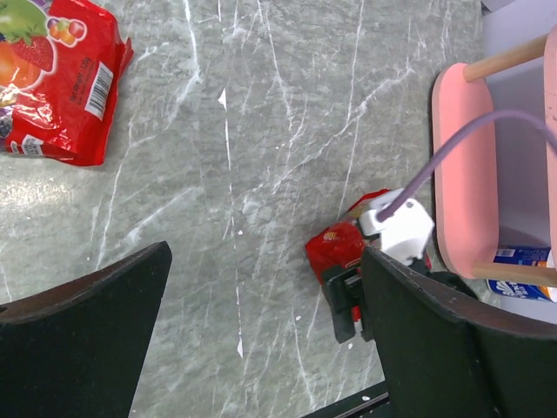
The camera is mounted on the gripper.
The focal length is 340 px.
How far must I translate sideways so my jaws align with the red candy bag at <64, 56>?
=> left 17.0 centimetres
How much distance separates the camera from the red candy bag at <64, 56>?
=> 27.4 centimetres
